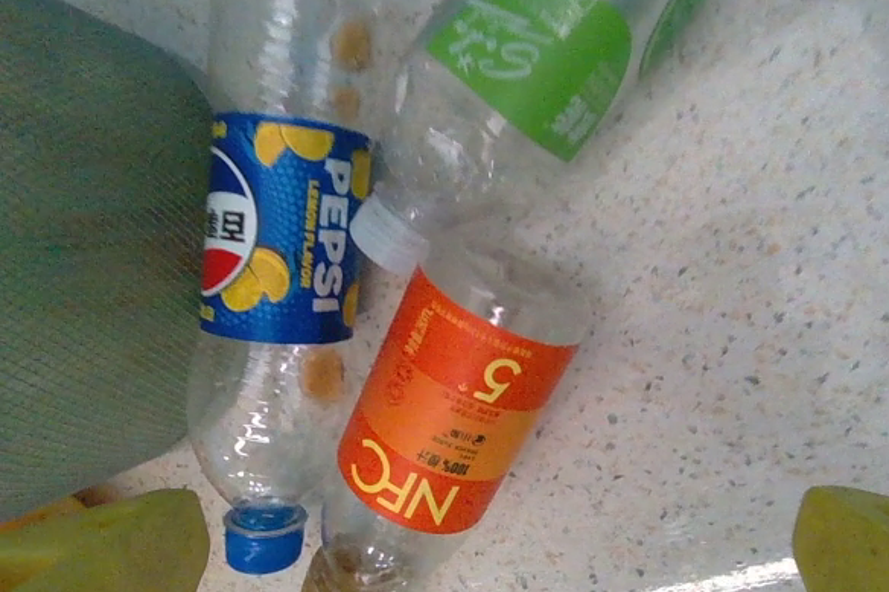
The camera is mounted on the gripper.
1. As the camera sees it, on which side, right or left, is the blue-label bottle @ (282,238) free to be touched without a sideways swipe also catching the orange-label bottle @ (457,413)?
Left.
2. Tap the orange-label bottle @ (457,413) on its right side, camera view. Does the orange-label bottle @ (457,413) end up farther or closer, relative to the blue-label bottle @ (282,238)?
Closer.
